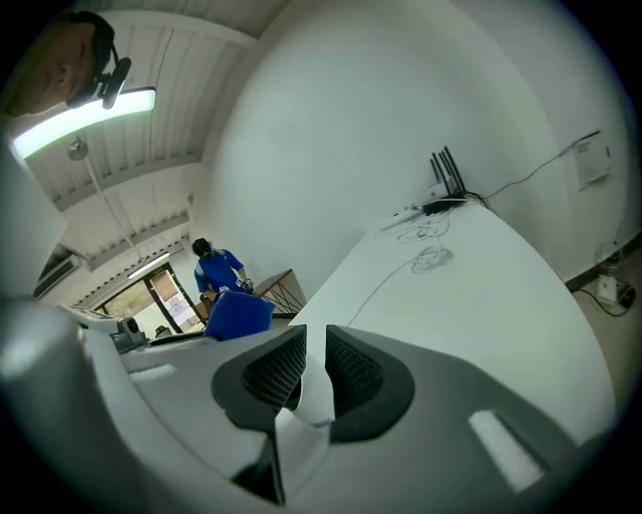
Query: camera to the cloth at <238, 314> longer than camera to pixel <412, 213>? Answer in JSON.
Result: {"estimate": false}
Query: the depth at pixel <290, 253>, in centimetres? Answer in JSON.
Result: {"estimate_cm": 145.3}
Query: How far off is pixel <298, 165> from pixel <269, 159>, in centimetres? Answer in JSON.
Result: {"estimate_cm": 30.4}
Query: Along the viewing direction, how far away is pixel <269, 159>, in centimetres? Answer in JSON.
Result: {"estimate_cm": 108.8}
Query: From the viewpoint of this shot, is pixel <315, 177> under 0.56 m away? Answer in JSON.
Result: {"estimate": false}
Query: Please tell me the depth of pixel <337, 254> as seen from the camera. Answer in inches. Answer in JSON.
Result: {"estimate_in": 46.3}
